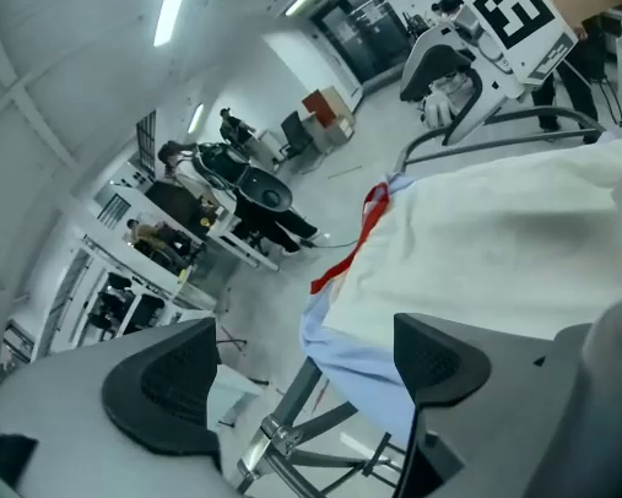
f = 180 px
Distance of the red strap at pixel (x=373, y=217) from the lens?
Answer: 293 millimeters
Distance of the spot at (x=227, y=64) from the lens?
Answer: 2350 millimeters
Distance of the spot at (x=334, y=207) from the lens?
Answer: 2044 millimeters
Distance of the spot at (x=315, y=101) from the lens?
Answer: 2679 millimeters
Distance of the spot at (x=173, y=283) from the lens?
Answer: 2191 millimeters
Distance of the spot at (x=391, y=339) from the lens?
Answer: 179 millimeters
